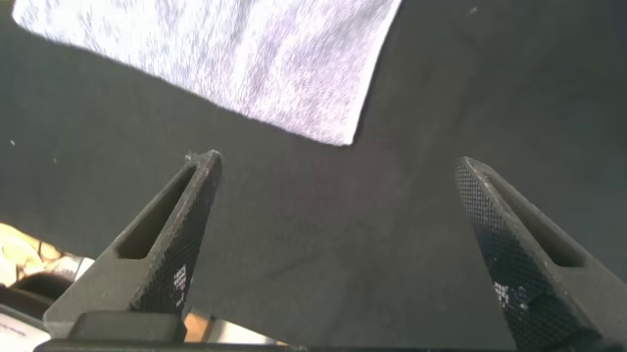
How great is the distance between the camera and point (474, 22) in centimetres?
26.6

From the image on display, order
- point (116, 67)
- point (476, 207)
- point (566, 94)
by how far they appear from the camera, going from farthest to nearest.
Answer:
point (116, 67), point (566, 94), point (476, 207)

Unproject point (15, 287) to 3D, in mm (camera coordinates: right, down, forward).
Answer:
(-362, 133, 385)

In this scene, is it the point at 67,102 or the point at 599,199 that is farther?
the point at 67,102

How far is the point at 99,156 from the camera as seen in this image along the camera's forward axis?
308mm

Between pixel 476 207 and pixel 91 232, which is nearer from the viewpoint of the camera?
pixel 476 207

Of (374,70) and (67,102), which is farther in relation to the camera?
(67,102)

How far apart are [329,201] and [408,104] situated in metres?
0.111

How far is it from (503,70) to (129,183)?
35.5 centimetres

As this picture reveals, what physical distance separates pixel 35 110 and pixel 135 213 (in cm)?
14.1

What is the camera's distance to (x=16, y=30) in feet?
0.992

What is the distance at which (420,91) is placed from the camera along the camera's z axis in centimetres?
27.6

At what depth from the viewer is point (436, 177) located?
0.283 metres

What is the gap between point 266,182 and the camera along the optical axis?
0.297 meters

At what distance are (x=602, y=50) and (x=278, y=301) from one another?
357mm

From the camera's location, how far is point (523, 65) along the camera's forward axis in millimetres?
267

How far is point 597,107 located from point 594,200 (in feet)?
0.265

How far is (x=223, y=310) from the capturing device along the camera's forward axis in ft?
1.035

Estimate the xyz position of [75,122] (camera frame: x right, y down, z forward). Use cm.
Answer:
(-22.9, -5.5, 30.7)

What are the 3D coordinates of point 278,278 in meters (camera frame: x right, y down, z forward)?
(-0.031, 0.095, 0.307)

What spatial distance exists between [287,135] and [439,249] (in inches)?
6.85

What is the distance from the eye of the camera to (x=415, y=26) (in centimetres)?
27.0

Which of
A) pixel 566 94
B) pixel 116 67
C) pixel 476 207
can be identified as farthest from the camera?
pixel 116 67
